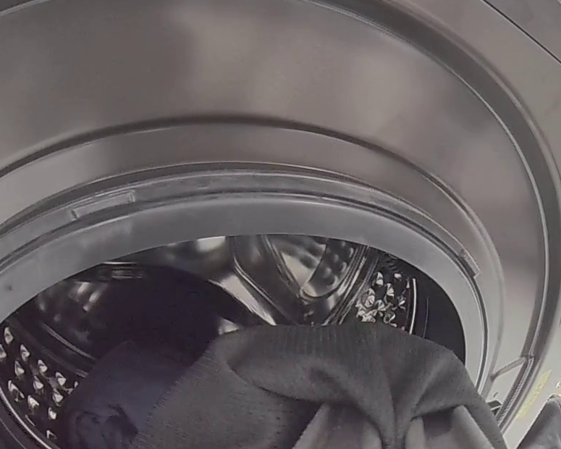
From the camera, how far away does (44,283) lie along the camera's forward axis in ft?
0.391

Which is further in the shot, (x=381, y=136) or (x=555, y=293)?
(x=555, y=293)

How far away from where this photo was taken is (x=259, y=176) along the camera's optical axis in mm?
129

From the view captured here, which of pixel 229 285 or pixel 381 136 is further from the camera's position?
pixel 229 285

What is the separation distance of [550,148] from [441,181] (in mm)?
66

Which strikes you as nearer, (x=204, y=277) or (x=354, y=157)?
(x=354, y=157)

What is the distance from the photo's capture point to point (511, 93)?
13.3 centimetres

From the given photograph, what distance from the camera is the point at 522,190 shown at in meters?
0.163

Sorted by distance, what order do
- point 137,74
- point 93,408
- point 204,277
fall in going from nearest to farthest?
point 137,74 → point 93,408 → point 204,277

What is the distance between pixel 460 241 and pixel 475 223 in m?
0.012

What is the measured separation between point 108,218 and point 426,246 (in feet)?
0.412

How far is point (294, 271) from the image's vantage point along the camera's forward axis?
1.688ft

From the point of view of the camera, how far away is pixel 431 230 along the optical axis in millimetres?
161

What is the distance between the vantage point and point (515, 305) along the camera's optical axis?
205 millimetres

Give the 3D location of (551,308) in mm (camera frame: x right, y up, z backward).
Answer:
(180, -65, -216)

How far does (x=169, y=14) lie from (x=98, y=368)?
0.362 metres

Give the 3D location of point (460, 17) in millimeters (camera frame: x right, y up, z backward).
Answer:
(63, 75, -113)

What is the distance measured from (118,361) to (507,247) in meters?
0.364

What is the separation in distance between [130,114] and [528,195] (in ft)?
0.592

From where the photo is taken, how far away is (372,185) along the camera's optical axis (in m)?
0.146

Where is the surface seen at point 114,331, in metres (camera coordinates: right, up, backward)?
(-0.212, -0.137, -0.480)

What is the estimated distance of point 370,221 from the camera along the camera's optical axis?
0.144 meters

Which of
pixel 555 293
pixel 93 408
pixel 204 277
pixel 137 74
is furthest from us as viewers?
pixel 204 277
